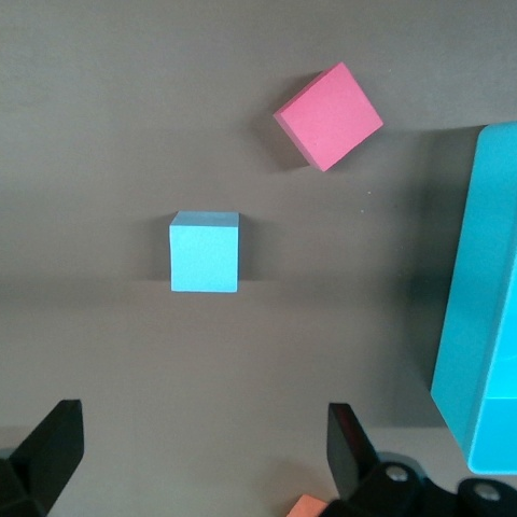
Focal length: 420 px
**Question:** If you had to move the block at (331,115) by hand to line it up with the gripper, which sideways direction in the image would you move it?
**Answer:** Left

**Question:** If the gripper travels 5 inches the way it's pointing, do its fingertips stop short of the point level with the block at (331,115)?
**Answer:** Yes

